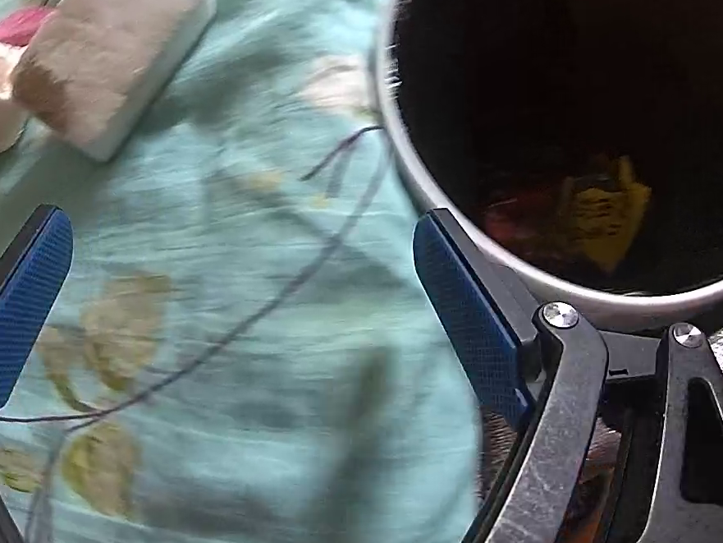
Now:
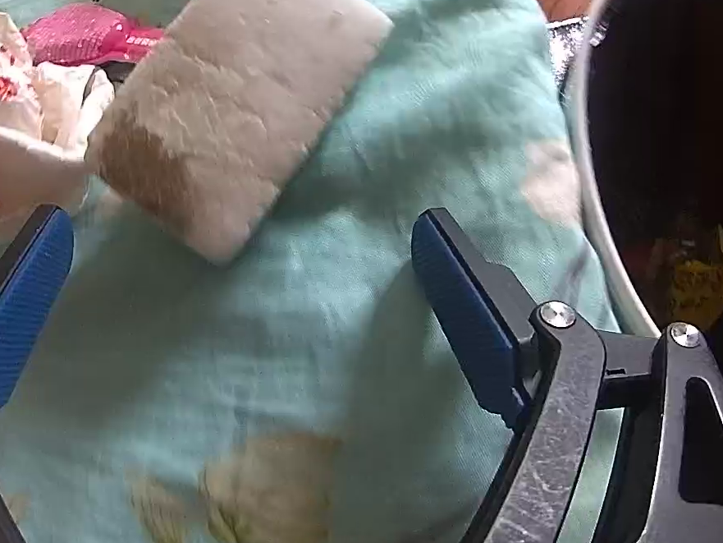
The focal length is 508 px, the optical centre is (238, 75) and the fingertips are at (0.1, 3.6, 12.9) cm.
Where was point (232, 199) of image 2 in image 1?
[94, 107]
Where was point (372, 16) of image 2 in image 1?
out of view
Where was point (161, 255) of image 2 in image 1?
[68, 163]
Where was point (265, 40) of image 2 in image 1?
[117, 5]
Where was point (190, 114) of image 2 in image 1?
[69, 55]
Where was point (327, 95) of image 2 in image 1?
[158, 36]
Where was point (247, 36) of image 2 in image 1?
[106, 4]
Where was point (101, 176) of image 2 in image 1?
[18, 102]
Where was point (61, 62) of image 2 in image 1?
[7, 44]
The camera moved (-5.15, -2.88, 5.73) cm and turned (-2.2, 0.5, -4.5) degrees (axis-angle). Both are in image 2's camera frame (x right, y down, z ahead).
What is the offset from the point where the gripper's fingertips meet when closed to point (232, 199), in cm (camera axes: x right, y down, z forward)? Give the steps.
Match in image 1: (94, 107)
Lens distortion: small
Corrected for the turn = (94, 107) rotated by (2.2, -0.5, 4.5) degrees = (88, 76)
Parallax in x = 88 − 232 = -144 px
Pixels from centre = 88 − 238 = -150 px
Depth = (focal length × move right − pixels from centre × move ahead) / parallax = (508 × (-5.15) − (-150) × 5.73) / (-144) = (-2616.2 − (-859.5)) / (-144) = -1756.7 / (-144) = 12.2 cm
Right of the camera = (x − centre x) × depth / focal length = (232 − 238) × 12.2 / 508 = -0.1 cm
Down from the camera = (y − centre y) × depth / focal length = (199 − 75) × 12.2 / 508 = 3.0 cm
Offset = (right, down, depth) − fingertips = (-0.1, 3.0, 12.2) − (0.1, 3.6, 12.9) = (-0.2, -0.6, -0.7) cm
Would closing now pinch that exact spot? yes
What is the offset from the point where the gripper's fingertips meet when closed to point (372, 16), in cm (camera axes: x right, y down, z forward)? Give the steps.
Match in image 1: out of view, so can't triangulate
Depth by eye ≈ 13.2 cm
Right of the camera = (x − centre x) × depth / focal length = (372 − 238) × 13.2 / 508 = 3.5 cm
Down from the camera = (y − centre y) × depth / focal length = (16 − 75) × 13.2 / 508 = -1.5 cm
Offset = (right, down, depth) − fingertips = (3.5, -1.5, 13.2) − (0.1, 3.6, 12.9) = (3.4, -5.1, 0.3) cm
Would closing now pinch that exact spot? no
